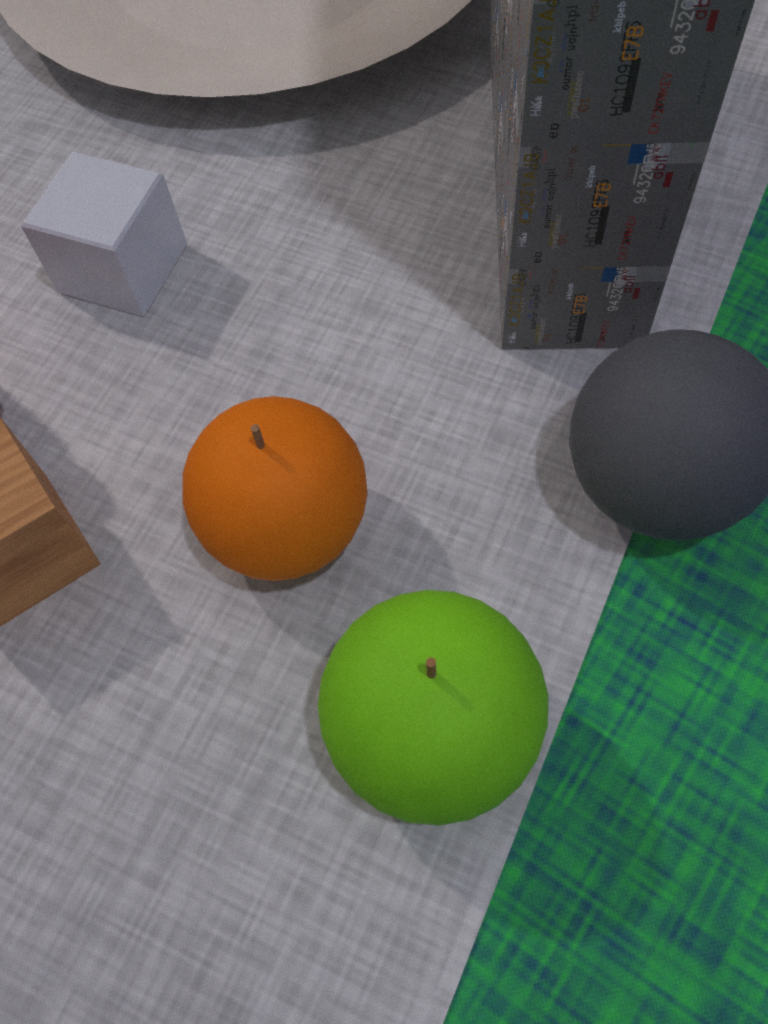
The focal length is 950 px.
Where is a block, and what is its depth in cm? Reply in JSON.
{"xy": [106, 233], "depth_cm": 34.5}
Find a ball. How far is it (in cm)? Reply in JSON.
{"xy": [674, 435], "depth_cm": 27.0}
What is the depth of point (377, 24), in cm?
43.2
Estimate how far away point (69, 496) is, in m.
0.343
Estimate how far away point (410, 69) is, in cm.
43.3
